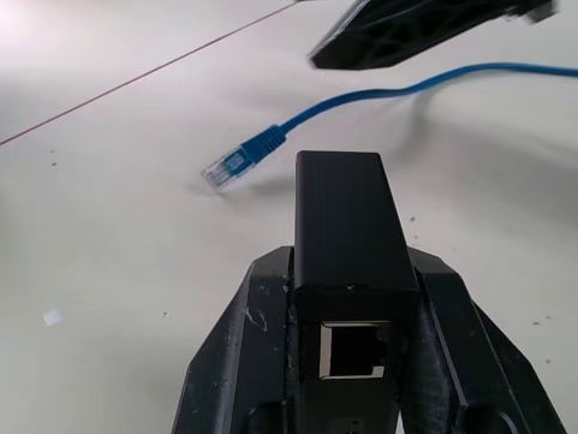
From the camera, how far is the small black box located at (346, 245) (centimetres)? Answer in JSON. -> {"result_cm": 7.7}
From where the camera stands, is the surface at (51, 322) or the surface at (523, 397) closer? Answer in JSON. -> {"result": "surface at (523, 397)"}
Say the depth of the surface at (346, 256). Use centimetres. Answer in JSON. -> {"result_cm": 7.4}
